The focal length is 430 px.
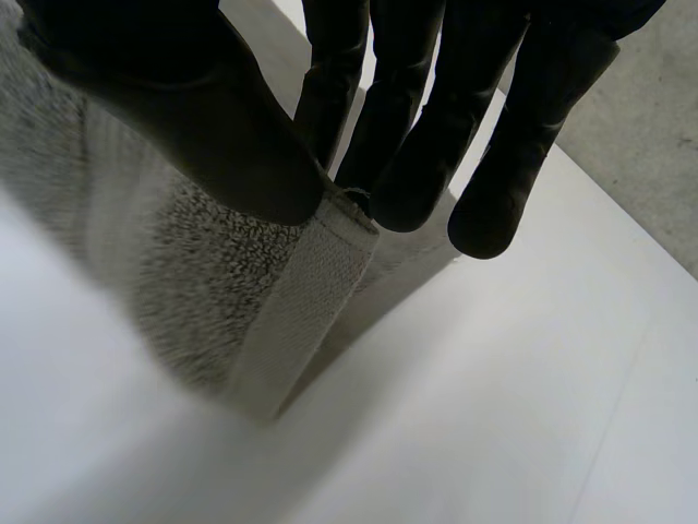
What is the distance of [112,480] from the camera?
0.545 feet

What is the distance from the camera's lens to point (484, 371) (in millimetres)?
291

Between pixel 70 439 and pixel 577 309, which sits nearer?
pixel 70 439

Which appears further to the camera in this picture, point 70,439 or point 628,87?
point 628,87

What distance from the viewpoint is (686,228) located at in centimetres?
56.9

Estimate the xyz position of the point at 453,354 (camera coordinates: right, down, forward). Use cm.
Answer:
(7.2, 6.4, 28.6)

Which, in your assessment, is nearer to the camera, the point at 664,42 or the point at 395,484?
the point at 395,484

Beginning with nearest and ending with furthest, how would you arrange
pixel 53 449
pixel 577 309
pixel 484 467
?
pixel 53 449 → pixel 484 467 → pixel 577 309

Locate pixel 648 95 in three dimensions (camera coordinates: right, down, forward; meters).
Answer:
(0.391, -0.210, 0.548)

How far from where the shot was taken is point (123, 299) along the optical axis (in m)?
0.20

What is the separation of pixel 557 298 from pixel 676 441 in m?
0.15

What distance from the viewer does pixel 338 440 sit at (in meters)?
0.21

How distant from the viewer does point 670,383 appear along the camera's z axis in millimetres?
396

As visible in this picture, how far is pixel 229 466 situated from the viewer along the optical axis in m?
0.19

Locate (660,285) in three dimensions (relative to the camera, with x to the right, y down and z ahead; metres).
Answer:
(0.379, 0.033, 0.512)

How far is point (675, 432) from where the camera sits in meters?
0.36

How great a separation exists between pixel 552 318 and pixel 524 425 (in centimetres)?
11.7

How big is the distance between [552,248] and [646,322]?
126 millimetres

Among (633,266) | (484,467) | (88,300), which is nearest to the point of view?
(88,300)

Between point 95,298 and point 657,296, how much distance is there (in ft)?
1.82

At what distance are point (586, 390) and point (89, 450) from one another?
331 millimetres

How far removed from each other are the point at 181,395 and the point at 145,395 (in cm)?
1.5

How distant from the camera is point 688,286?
0.55 metres
